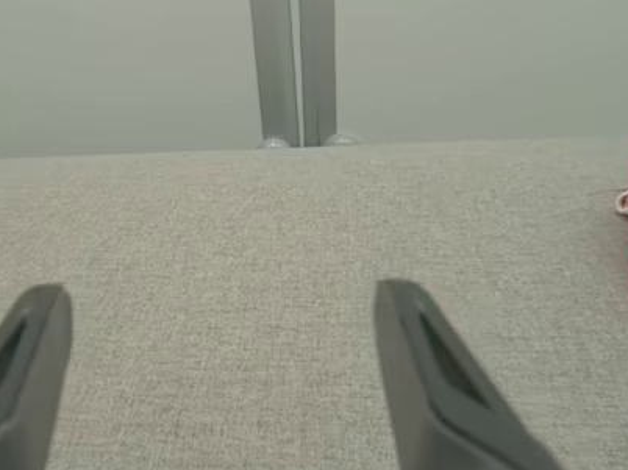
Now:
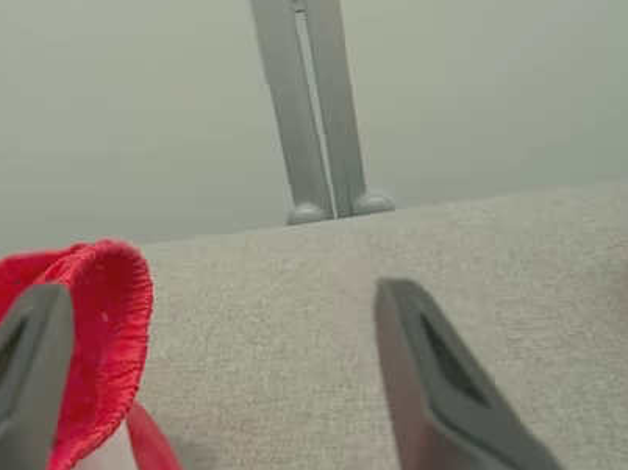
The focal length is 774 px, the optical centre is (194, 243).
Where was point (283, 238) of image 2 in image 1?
[257, 159]
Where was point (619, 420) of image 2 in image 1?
[595, 356]
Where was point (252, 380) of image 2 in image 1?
[221, 289]
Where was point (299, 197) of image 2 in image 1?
[267, 130]
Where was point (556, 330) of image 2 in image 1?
[535, 266]
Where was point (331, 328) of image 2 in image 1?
[306, 246]
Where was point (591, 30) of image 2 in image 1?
out of view
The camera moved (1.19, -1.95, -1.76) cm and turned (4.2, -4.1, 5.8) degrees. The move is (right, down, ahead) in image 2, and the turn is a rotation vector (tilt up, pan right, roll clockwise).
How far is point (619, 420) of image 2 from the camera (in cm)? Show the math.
Match in image 1: (595, 356)
Lens distortion: small
Without the rotation = (595, 356) rotated by (-4.2, 4.1, -5.8) degrees = (686, 374)
Shift in x = 686 - 619 = 67 px
Pixels from centre = 686 - 194 = 492 px
Depth = (focal length * move right - pixels from centre * move ahead) / shift = (774 * 1.19 - 492 * (-1.76)) / 67 = (921.06 - (-865.92)) / 67 = 1786.98 / 67 = 26.7 cm
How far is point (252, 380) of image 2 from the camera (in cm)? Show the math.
Match in image 1: (221, 289)
Lens distortion: small
Without the rotation = (221, 289) rotated by (-4.2, 4.1, -5.8) degrees = (284, 341)
Shift in y = 341 - 380 = -39 px
Pixels from centre = 341 - 243 = 98 px
Depth = (focal length * move down - pixels from centre * move ahead) / shift = (774 * (-1.95) - 98 * (-1.76)) / (-39) = (-1509.3 - (-172.48)) / (-39) = -1336.82 / (-39) = 34.3 cm
